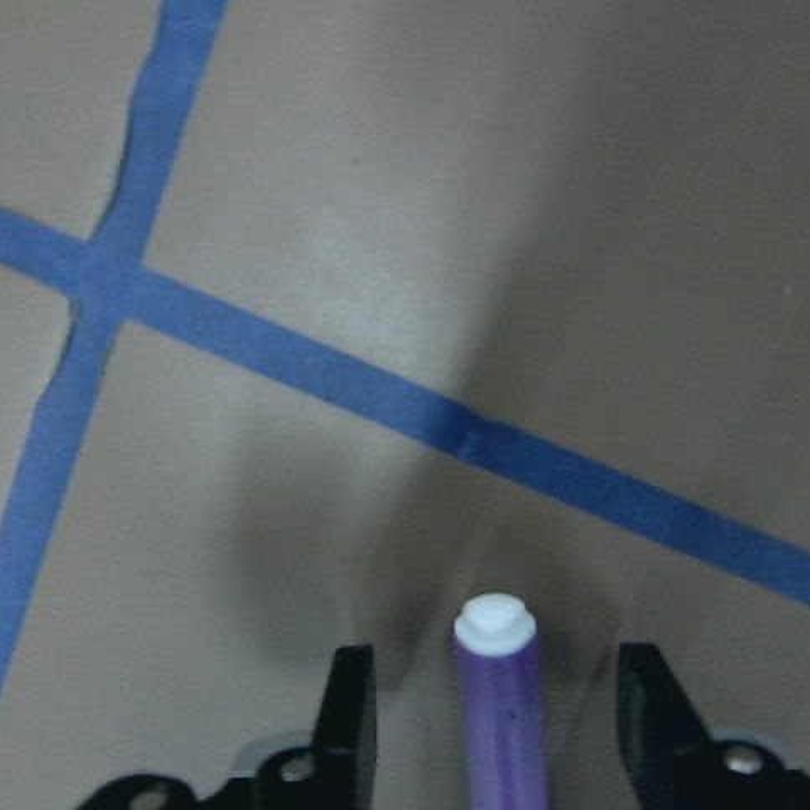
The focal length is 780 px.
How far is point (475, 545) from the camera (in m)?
0.150
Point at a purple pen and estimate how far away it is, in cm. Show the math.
Pixel: (495, 640)
Edge pixels: (463, 706), (541, 699)
Apparent size = √((541 − 463)² + (706 − 699)²) = 78 px
Actual size ≈ 1.5 cm
Depth = focal length × actual size ÷ apparent size = 780 × 1.5 ÷ 78 = 15.0 cm
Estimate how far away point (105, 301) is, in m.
0.139
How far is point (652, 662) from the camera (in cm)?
14.6
